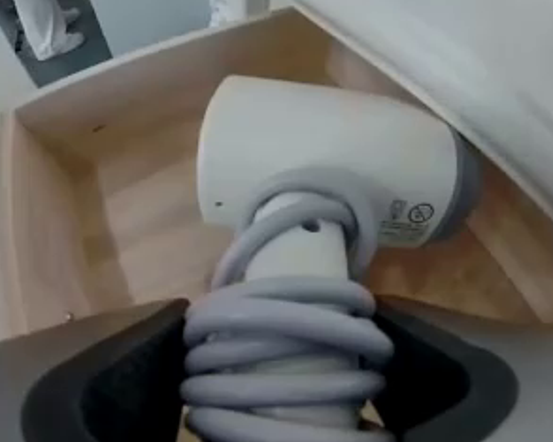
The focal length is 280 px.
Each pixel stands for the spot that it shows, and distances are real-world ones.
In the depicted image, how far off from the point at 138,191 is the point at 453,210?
187 millimetres

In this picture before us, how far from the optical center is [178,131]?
20.6 cm

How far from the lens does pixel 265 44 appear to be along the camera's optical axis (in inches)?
7.06

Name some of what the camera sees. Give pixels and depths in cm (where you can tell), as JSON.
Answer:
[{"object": "open drawer", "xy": [83, 203], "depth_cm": 18.2}, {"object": "grey cord", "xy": [282, 384]}, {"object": "hair dryer", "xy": [325, 174], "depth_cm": 8.8}]

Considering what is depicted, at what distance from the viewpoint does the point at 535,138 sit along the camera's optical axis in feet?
0.231

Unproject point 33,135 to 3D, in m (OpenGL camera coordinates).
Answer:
(-0.154, 0.046, -0.142)

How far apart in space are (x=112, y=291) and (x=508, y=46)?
246 mm

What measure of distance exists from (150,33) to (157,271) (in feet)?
3.287

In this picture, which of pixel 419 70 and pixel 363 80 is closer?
pixel 419 70

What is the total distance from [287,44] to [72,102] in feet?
0.519

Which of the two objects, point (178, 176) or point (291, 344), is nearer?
point (291, 344)

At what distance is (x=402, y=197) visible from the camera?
0.099m

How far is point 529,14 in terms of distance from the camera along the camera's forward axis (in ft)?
0.354

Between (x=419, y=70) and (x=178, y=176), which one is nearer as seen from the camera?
(x=419, y=70)

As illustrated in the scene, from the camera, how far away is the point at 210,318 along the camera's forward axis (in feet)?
0.230

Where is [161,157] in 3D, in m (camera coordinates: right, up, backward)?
(-0.085, 0.044, -0.198)

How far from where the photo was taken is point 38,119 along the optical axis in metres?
0.137

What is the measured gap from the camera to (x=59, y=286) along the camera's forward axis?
0.126 metres
